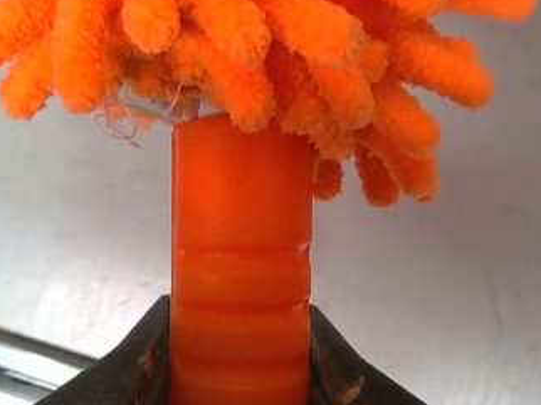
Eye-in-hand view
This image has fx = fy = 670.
- depth reading for the spot at (56, 350): 25.9 centimetres.
- farther item, the spot at (157, 158) vs the spot at (130, 365): The spot at (157, 158).
- true distance the spot at (183, 36) to the spot at (7, 5): 2.5 centimetres.
- how much farther the spot at (135, 269) is than the spot at (183, 36): 15.6 centimetres.
- camera-to-spot at (7, 5) distance: 9.5 centimetres.
